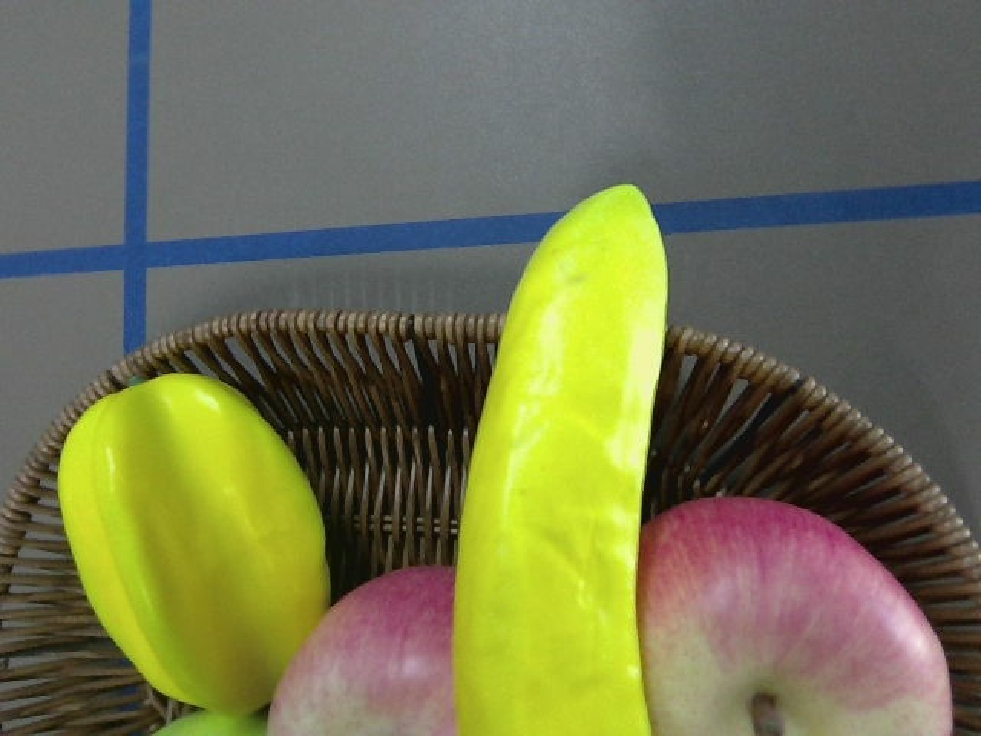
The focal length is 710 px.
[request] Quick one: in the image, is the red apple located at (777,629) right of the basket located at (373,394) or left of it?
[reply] Right
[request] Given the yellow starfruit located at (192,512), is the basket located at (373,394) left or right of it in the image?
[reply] Right
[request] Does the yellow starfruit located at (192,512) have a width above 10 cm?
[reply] No
